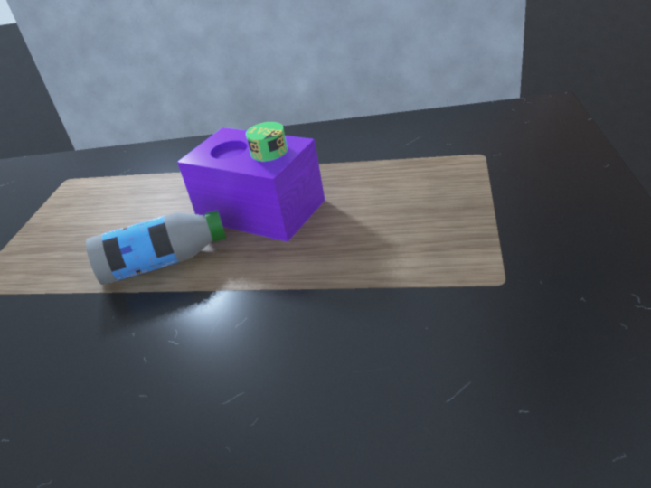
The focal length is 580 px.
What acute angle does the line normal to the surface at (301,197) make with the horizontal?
0°
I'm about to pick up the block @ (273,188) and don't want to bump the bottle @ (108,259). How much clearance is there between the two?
1.1 cm
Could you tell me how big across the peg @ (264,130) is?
3.7 cm
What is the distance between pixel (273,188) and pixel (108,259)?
16.6 cm
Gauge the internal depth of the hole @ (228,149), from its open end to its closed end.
0.7 cm
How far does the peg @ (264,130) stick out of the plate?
2.3 cm
